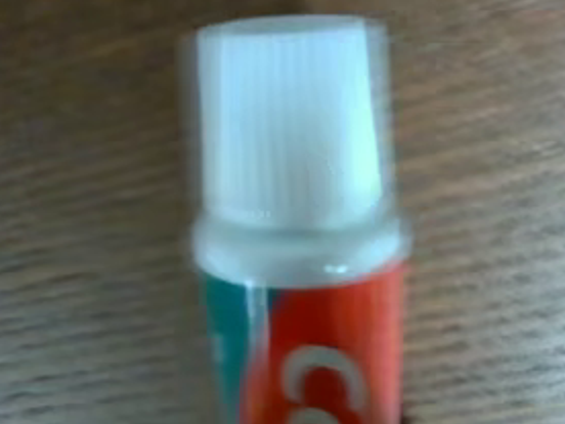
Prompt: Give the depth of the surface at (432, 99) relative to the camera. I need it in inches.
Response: ~3.1 inches

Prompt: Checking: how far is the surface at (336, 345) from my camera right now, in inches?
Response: ~2.7 inches

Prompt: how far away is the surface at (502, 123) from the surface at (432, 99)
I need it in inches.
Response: ~0.3 inches

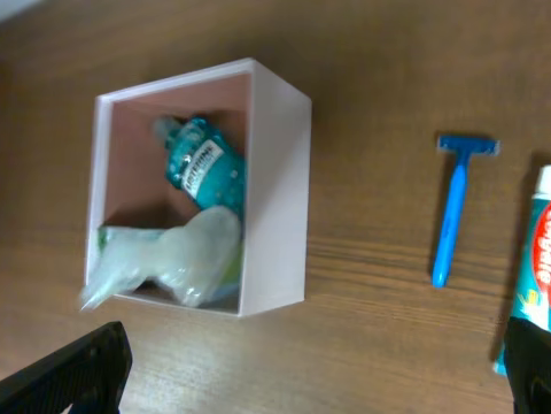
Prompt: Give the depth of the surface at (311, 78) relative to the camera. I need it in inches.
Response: ~14.0 inches

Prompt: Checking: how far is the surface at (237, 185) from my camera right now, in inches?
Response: ~13.8 inches

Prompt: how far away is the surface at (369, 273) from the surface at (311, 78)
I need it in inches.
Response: ~7.5 inches

